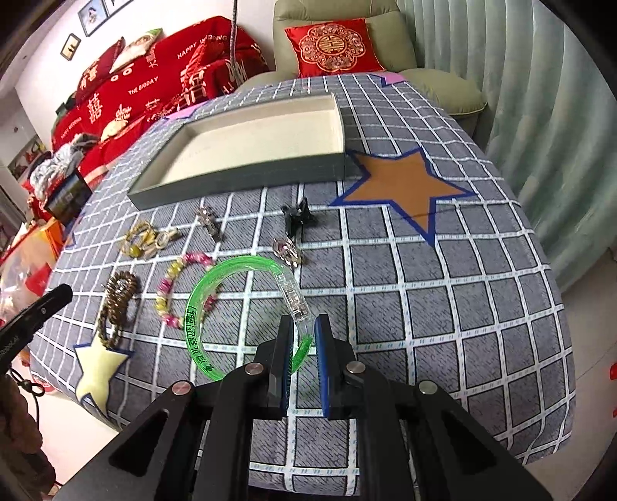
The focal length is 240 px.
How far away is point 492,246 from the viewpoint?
0.17m

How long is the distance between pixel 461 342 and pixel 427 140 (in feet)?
0.89

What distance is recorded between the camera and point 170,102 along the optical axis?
3.337 ft

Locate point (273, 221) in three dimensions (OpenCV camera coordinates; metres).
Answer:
(-0.027, -0.040, 0.221)

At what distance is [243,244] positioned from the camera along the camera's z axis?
212 millimetres

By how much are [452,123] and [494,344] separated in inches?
13.94

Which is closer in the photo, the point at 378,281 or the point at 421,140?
the point at 378,281

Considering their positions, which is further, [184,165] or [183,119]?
[183,119]

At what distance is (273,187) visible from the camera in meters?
0.25

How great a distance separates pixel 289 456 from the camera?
0.12 metres

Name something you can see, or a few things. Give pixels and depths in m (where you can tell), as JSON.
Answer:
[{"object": "green bangle", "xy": [200, 308]}, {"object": "table", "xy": [443, 301], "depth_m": 0.154}]

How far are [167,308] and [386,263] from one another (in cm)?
19.3

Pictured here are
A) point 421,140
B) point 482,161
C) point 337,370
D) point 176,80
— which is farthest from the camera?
point 176,80

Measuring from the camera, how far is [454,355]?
0.13 metres

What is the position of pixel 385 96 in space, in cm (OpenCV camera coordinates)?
(17.0, -34.3, 37.5)

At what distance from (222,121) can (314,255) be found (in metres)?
0.35

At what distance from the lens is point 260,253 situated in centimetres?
20.2

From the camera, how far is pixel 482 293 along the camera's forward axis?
15.0cm
